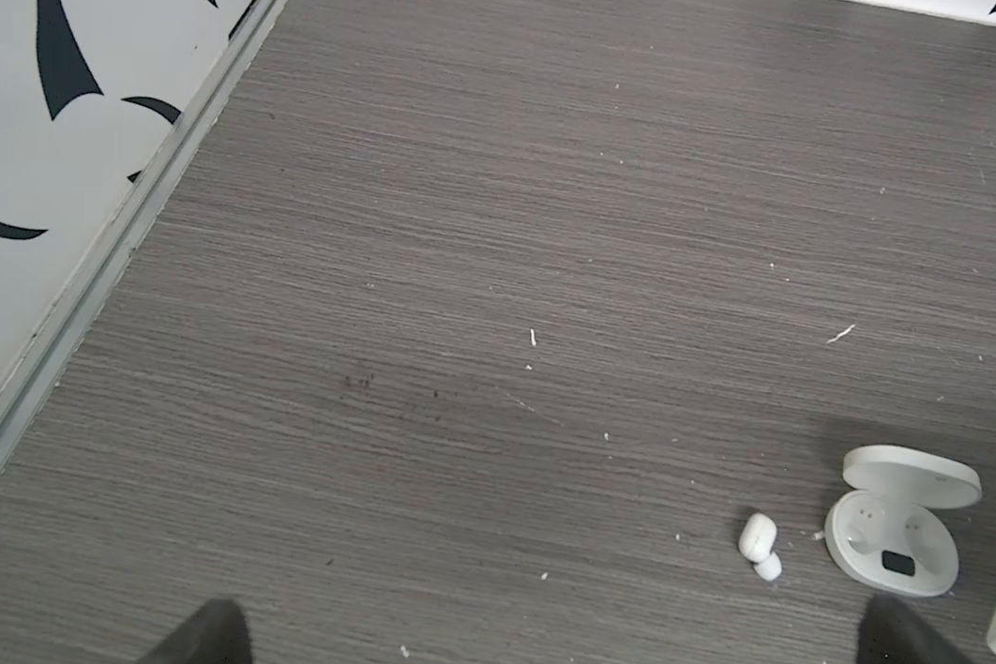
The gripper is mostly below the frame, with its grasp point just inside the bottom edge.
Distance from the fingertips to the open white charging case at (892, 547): twenty-eight centimetres.
